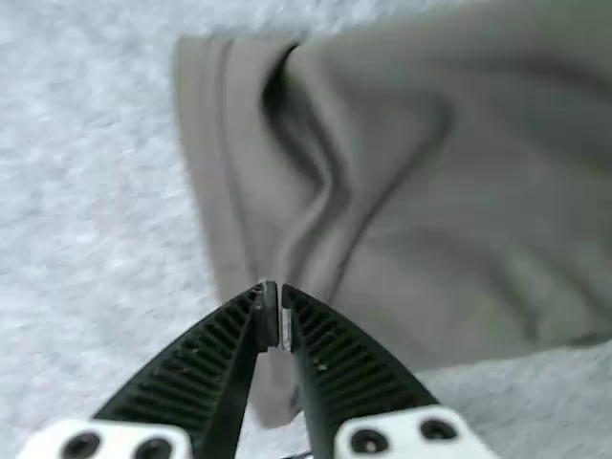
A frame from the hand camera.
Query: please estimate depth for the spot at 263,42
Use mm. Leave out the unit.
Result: 162
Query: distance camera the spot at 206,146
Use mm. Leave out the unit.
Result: 176
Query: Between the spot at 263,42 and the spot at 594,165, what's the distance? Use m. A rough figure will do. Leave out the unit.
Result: 0.14
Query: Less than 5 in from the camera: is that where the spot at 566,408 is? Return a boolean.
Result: false
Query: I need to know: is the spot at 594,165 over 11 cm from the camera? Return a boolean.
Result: true
